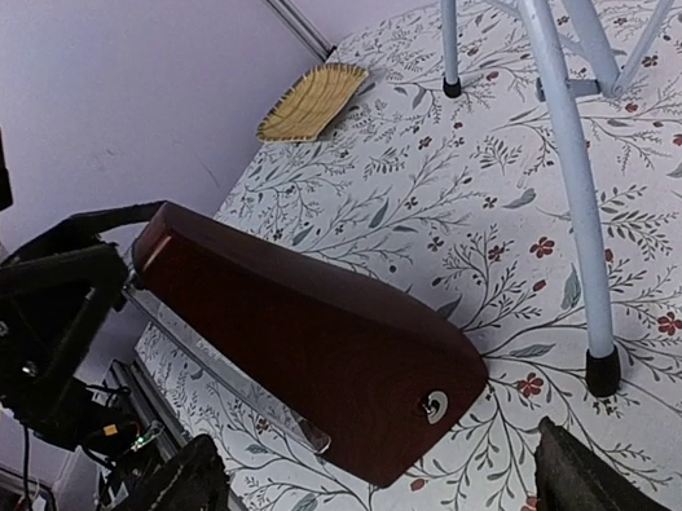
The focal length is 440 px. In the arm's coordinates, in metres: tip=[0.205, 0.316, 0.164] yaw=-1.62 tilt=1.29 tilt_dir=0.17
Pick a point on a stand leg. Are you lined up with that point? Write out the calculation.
Stand leg: pixel (602, 357)
Going straight down, the gripper lands at: (563, 500)
Offset right in the image: about 0.042 m
Offset up in the image: about 0.060 m
Image right, in the arm's axes = (cos(yaw), sin(yaw)) = (cos(-1.62), sin(-1.62)) = (-0.049, -0.999)
Image up, in the arm's axes = (-sin(yaw), cos(yaw)) = (0.999, -0.049)
Move = offset right * image right + offset up * image up = 0.042 * (-0.049, -0.999) + 0.060 * (0.999, -0.049) = (0.058, -0.045) m
Target = tip + move = (0.205, 0.316) + (0.058, -0.045) = (0.263, 0.271) m
Length of the move = sqrt(0.058^2 + (-0.045)^2) = 0.073 m
Lined up (within 0.02 m)? 0.073 >= 0.02, so no
